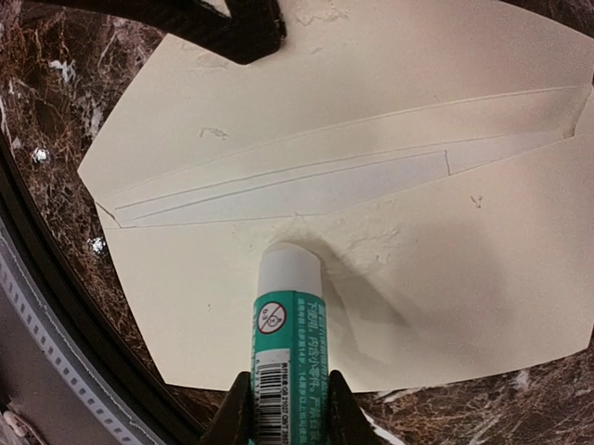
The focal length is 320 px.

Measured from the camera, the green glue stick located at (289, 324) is 84mm away.
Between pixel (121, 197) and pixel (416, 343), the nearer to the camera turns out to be pixel (416, 343).
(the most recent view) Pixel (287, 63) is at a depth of 99mm.
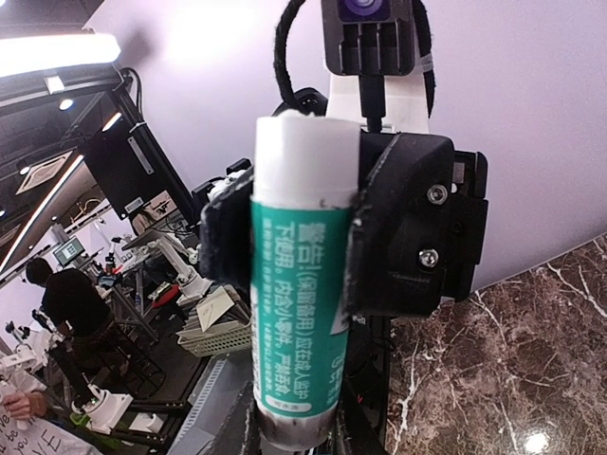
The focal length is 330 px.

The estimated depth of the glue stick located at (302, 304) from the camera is 63mm.
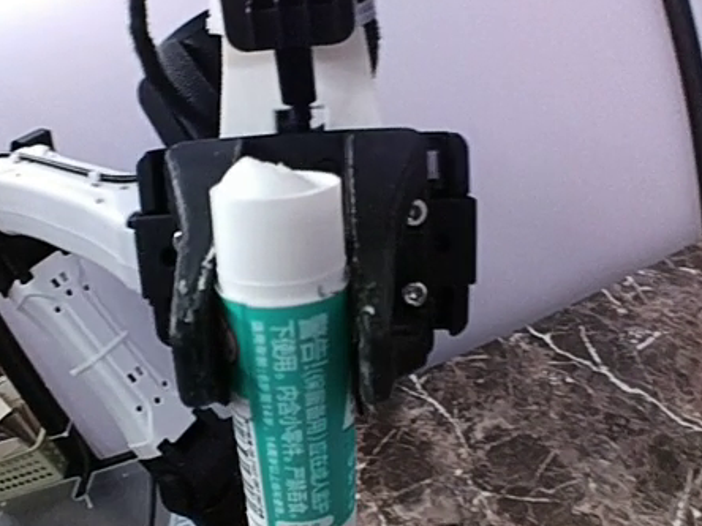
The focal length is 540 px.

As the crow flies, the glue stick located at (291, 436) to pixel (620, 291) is 669mm.
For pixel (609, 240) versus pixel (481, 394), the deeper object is pixel (609, 240).
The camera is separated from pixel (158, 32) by 529mm.
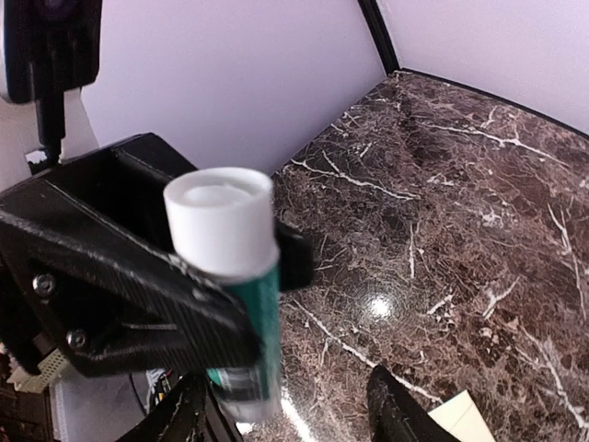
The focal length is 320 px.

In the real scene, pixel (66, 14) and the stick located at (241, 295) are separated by 97mm, point to point.
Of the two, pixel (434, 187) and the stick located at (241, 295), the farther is pixel (434, 187).
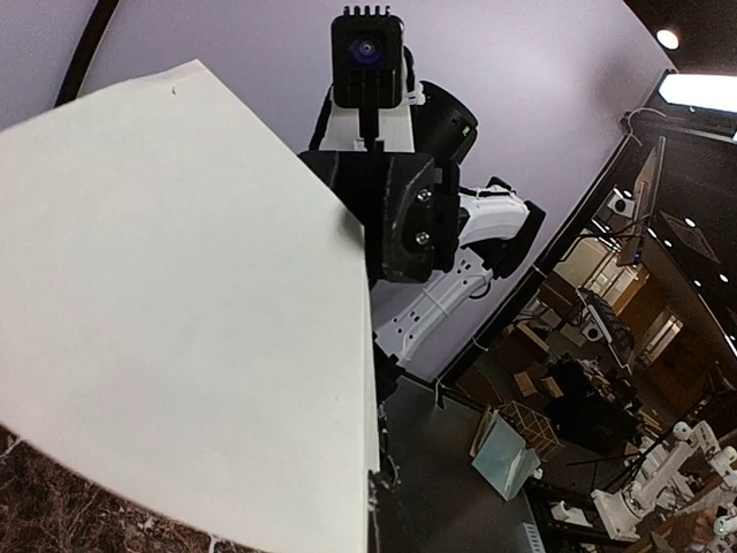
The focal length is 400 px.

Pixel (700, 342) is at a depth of 3734mm.
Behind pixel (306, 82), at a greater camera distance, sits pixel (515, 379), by 2794mm.
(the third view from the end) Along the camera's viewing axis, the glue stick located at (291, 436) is 90mm out.
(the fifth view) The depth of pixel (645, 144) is 609mm.
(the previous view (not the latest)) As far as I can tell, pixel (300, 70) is 613mm from the camera.
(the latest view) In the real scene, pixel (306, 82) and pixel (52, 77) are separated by 509mm, point to point.
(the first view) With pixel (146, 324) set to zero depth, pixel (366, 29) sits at -63mm.
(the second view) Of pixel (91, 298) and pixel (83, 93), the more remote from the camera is pixel (91, 298).
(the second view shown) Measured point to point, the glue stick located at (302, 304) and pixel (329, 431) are 44mm apart.
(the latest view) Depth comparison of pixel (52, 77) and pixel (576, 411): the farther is pixel (576, 411).
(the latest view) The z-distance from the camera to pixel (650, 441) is 3102mm.
